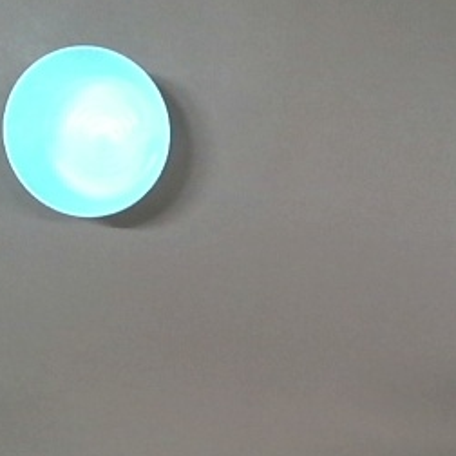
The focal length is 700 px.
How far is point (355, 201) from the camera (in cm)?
54.3
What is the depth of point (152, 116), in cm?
52.3
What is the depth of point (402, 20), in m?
0.525
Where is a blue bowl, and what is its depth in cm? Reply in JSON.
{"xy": [85, 113], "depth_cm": 53.2}
